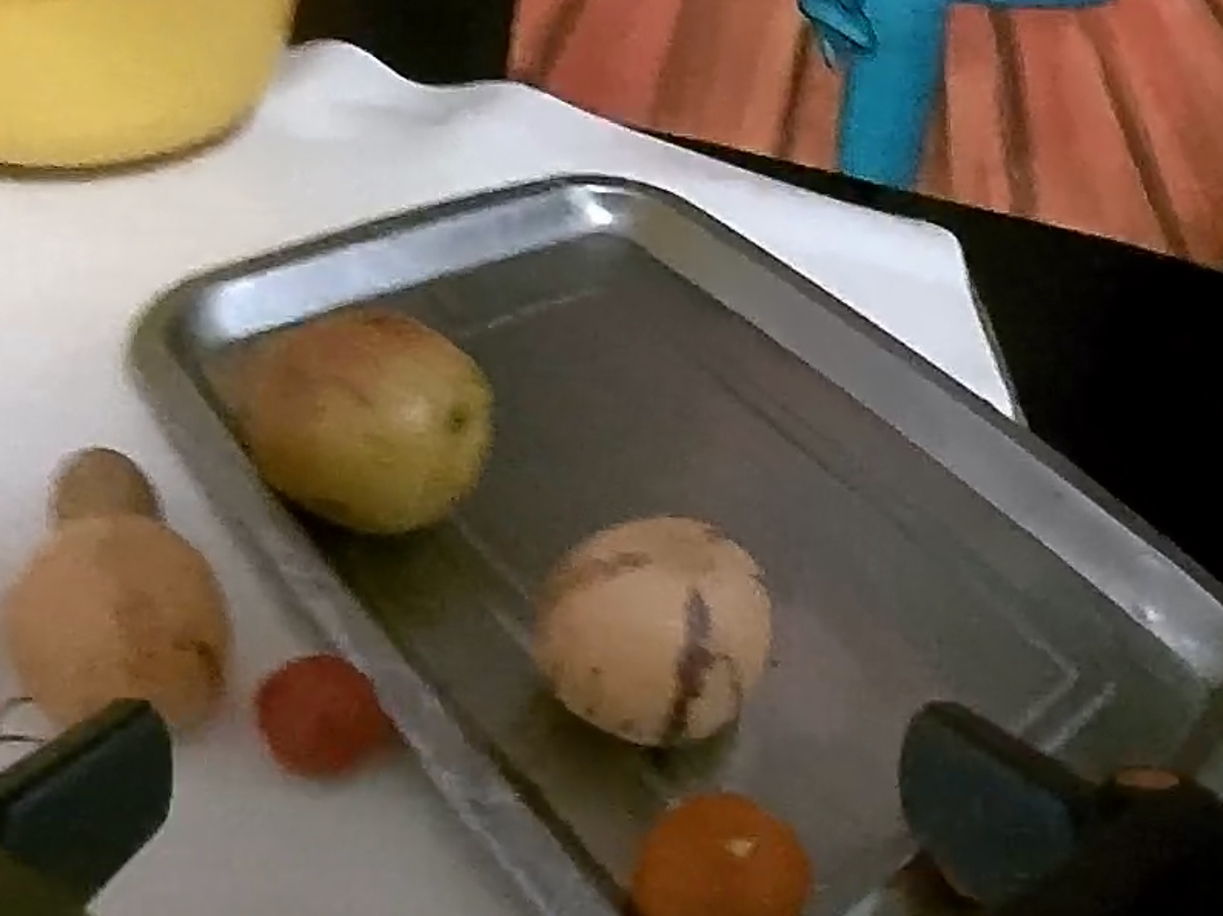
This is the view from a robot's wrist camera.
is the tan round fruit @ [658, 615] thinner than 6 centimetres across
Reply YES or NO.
YES
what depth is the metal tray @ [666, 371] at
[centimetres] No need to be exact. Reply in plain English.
The depth of the metal tray @ [666, 371] is 35 centimetres.
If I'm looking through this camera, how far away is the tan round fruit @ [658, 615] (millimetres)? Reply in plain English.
The range from the camera to the tan round fruit @ [658, 615] is 215 millimetres.
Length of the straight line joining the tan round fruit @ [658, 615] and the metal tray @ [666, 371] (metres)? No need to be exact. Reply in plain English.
The straight-line distance between the tan round fruit @ [658, 615] and the metal tray @ [666, 371] is 0.14 metres.
